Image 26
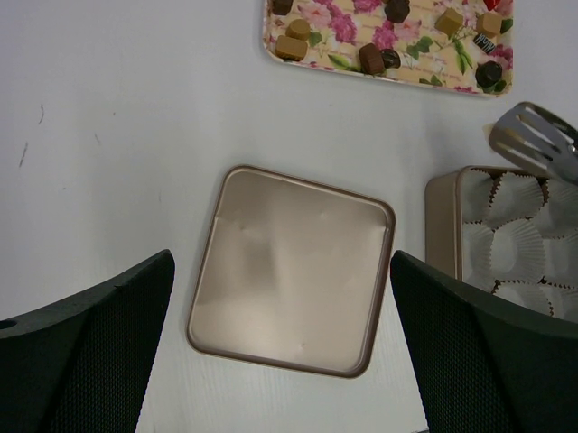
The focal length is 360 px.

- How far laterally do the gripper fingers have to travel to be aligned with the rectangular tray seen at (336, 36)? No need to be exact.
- 57 millimeters right
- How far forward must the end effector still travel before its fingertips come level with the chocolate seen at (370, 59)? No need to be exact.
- 282 millimeters
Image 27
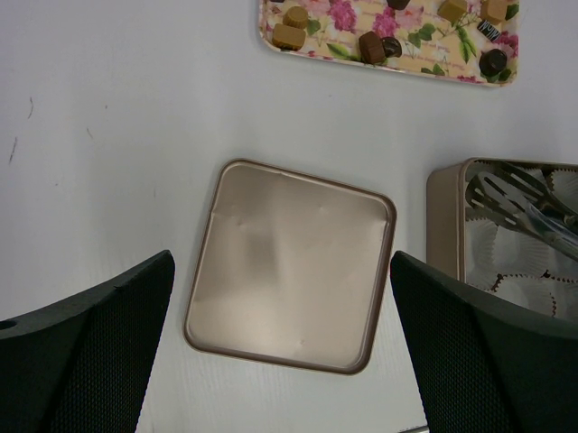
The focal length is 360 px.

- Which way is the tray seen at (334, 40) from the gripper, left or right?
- Right
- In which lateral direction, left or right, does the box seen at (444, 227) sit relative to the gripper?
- Right
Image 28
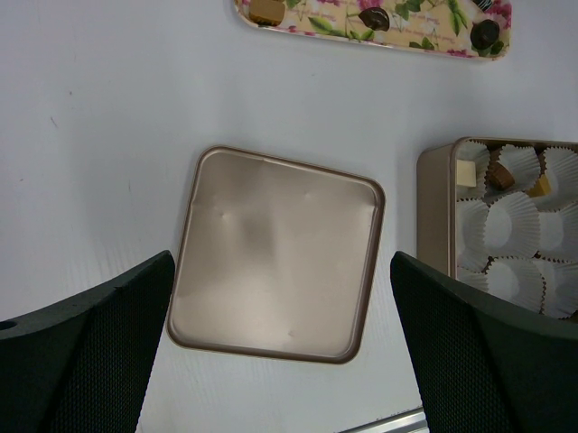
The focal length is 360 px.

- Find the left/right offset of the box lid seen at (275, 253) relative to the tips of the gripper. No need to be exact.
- 9 millimeters left
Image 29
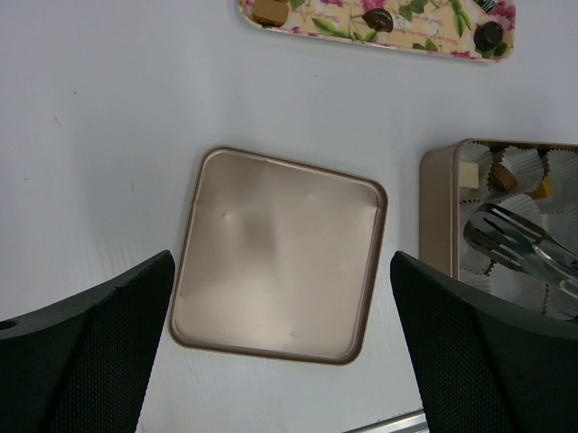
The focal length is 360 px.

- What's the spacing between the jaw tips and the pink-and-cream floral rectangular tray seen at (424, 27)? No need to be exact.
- 344 millimeters
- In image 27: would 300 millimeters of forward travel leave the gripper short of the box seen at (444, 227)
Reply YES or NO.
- NO
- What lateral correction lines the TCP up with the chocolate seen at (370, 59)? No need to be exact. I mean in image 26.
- 90 millimeters right
